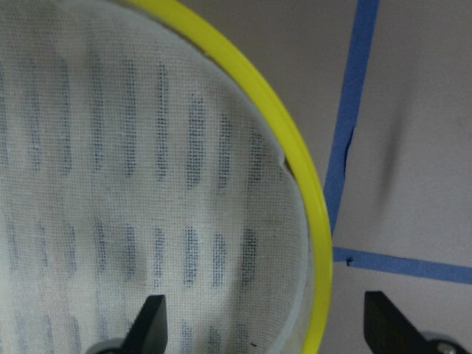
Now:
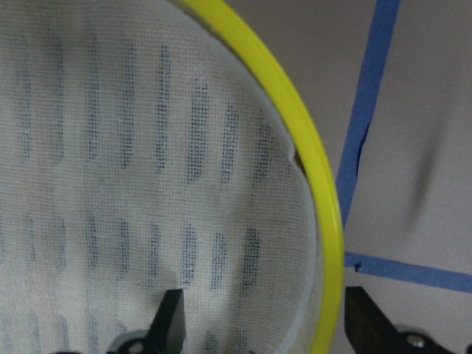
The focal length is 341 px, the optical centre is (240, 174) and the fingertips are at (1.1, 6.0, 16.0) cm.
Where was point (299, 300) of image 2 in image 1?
[295, 293]
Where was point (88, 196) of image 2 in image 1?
[96, 204]
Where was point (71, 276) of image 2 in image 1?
[81, 279]
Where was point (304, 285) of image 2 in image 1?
[298, 279]
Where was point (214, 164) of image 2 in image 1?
[211, 170]
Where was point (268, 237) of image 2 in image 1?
[263, 236]
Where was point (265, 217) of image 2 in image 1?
[260, 217]
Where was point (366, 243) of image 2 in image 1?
[356, 239]
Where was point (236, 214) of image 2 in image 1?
[233, 216]
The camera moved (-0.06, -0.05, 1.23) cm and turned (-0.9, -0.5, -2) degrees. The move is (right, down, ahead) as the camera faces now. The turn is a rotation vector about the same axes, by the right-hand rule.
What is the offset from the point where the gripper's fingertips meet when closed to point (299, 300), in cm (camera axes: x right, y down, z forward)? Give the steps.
Same point in image 1: (295, 293)
Lens distortion: small, but the parallax is too slight for a reliable depth
Depth ~ 14.2 cm
Right of the camera = (x - centre x) * depth / focal length = (299 - 240) * 14.2 / 341 = 2.5 cm
Down from the camera = (y - centre y) * depth / focal length = (300 - 174) * 14.2 / 341 = 5.2 cm
Offset = (right, down, depth) - fingertips = (2.5, 5.2, 14.2) - (1.1, 6.0, 16.0) = (1.4, -0.8, -1.8) cm
Would the fingertips close on that exact spot? yes
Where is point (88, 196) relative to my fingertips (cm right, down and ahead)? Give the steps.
Same point in image 1: (96, 204)
Lens distortion: small
With the camera's turn undone = (96, 204) rotated by (0.9, 0.5, 2) degrees = (99, 194)
Shift in x = 99 - 88 = 11 px
Pixels from centre = 99 - 240 = -141 px
Depth = (focal length * move right - pixels from centre * move ahead) / shift = (341 * (-0.06) - (-141) * 1.23) / 11 = (-20.46 - (-173.43)) / 11 = 152.97 / 11 = 13.9 cm
Right of the camera = (x - centre x) * depth / focal length = (88 - 240) * 13.9 / 341 = -6.2 cm
Down from the camera = (y - centre y) * depth / focal length = (196 - 174) * 13.9 / 341 = 0.9 cm
Offset = (right, down, depth) - fingertips = (-6.2, 0.9, 13.9) - (1.1, 6.0, 16.0) = (-7.3, -5.1, -2.1) cm
Would the fingertips close on that exact spot? no
